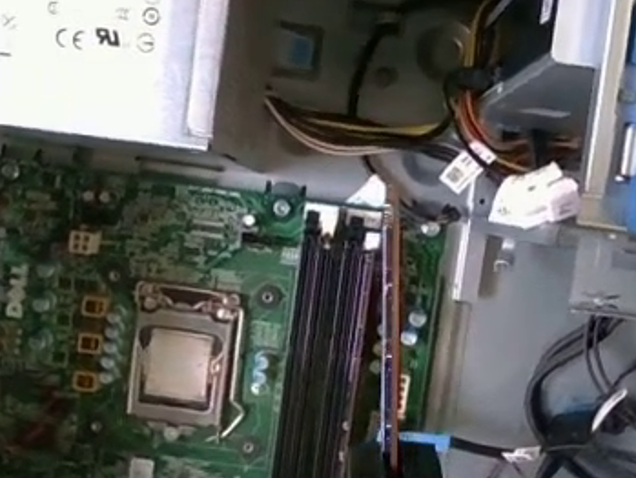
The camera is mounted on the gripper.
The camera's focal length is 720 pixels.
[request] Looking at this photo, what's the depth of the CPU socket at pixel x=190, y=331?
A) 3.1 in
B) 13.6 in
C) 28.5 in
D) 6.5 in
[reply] B
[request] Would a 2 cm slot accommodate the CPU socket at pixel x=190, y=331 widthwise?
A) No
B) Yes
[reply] A
